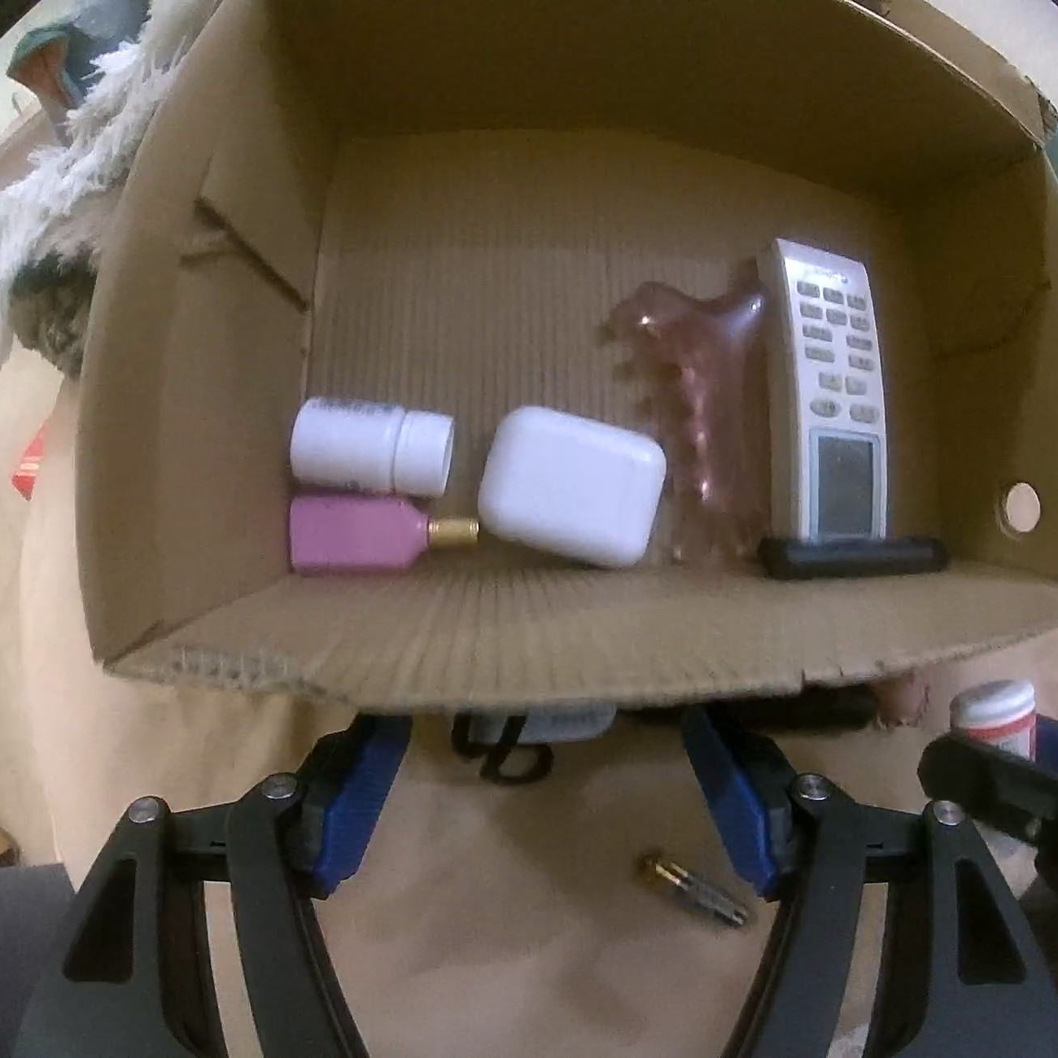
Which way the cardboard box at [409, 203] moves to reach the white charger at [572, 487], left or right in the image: right.
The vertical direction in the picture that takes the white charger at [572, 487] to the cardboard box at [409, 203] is up.
